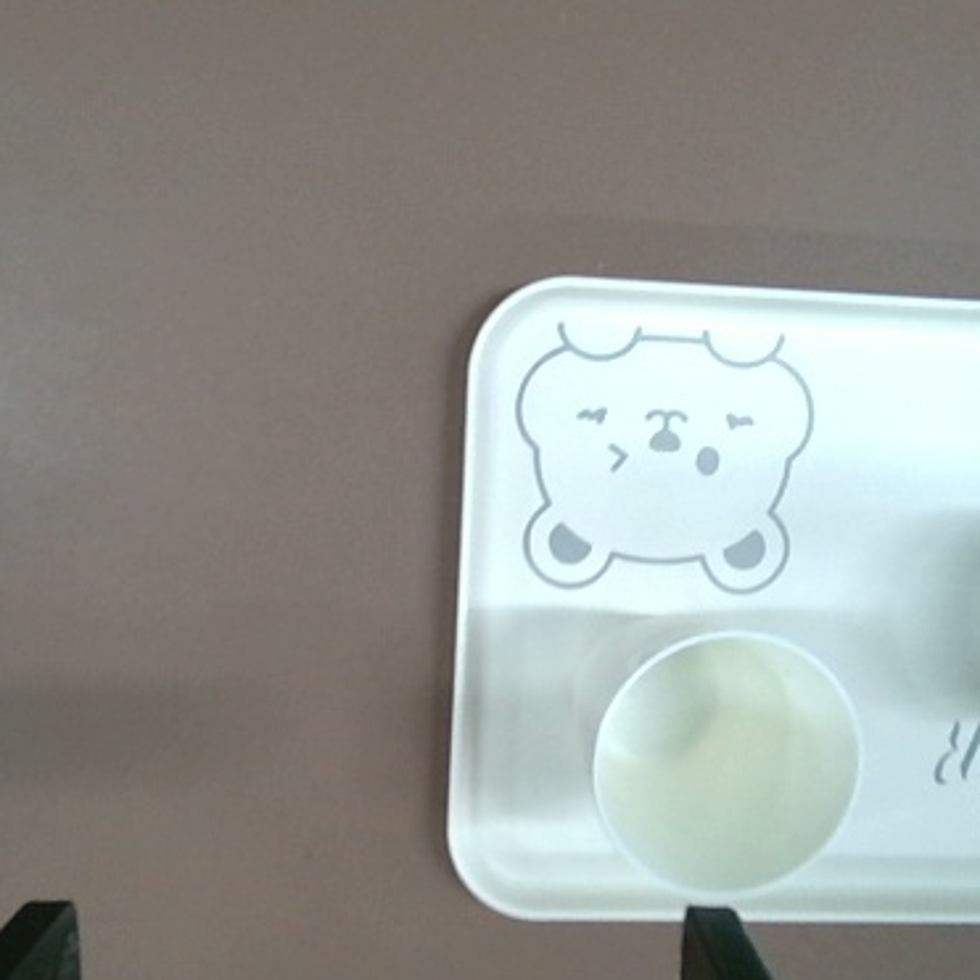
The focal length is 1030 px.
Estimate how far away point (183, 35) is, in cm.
33.1
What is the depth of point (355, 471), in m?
0.351
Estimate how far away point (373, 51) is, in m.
0.334
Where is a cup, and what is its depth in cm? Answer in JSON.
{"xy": [719, 733], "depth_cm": 36.6}
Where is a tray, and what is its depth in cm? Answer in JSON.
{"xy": [867, 471], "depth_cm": 36.0}
